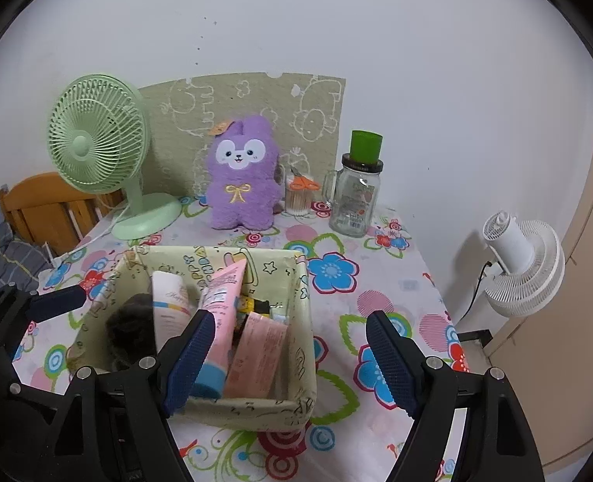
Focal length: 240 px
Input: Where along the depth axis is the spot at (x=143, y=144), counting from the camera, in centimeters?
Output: The spot at (x=143, y=144) sits about 29.9 cm away.
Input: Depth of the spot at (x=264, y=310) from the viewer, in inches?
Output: The camera is 9.8 in from the spot at (x=264, y=310).
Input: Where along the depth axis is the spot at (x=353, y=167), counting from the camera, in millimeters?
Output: It's 371 mm away.
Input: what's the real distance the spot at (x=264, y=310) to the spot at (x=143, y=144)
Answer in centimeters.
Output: 31.0 cm
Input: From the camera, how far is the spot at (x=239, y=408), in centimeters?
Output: It's roughly 11.4 cm from the lens.
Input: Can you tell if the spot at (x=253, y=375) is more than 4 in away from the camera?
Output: Yep
